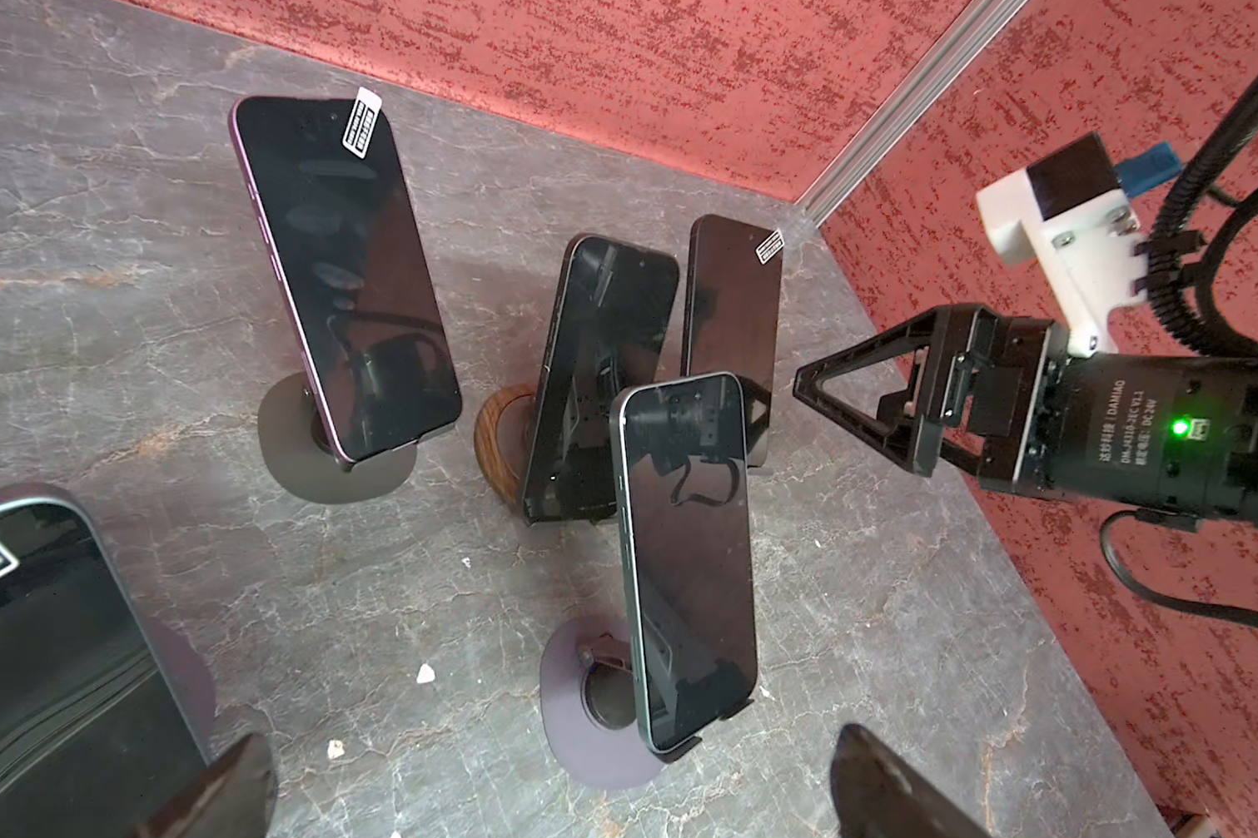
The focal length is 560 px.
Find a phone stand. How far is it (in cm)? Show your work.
Location: (295, 448)
Endpoints: (259, 410), (389, 491)
Size in pixels = √((389 - 259)² + (491 - 410)²) = 153 px
Real size ≈ 8.0 cm
Depth = focal length × real size / size in pixels = 560 × 8.0 / 153 = 29.3 cm
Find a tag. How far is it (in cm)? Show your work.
Location: (362, 119)
Endpoints: (352, 151), (372, 91)
Size in pixels = √((372 - 352)² + (151 - 91)²) = 63 px
Real size ≈ 2.9 cm
Depth = focal length × real size / size in pixels = 560 × 2.9 / 63 = 25.8 cm
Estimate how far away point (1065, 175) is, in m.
0.242
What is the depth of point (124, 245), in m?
0.318
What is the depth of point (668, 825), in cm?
29.2
